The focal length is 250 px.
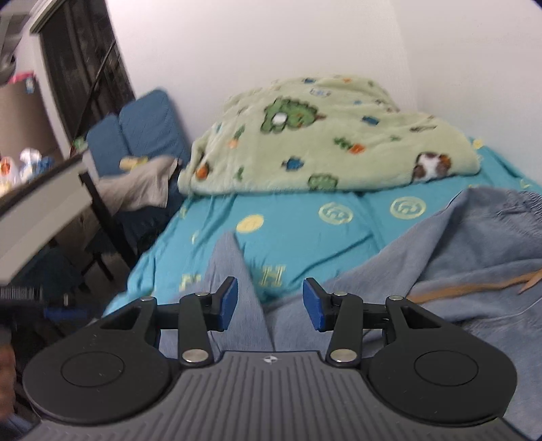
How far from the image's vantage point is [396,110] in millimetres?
750

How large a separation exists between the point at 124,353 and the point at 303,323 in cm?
20.0

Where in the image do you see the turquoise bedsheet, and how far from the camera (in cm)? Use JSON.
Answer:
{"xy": [271, 275], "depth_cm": 39.6}

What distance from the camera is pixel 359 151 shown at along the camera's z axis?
0.587 metres

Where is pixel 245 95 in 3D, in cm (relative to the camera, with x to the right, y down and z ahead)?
(-12.2, -56.3, 103.6)

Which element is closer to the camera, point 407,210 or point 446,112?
point 407,210

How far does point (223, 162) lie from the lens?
73.5 centimetres

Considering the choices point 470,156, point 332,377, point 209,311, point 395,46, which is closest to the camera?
point 332,377

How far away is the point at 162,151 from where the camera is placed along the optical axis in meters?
1.219

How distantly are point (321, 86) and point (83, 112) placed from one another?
62.91 inches

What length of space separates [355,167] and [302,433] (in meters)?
0.583

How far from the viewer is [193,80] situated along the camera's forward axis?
3.657 ft

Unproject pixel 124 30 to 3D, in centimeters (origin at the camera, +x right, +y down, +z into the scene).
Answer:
(-85.5, -109.6, 95.1)

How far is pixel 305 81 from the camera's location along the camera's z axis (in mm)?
971

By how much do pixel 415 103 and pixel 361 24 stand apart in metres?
0.482

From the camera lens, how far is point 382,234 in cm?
42.3

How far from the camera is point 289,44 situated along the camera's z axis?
3.212 ft

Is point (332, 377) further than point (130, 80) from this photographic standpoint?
No
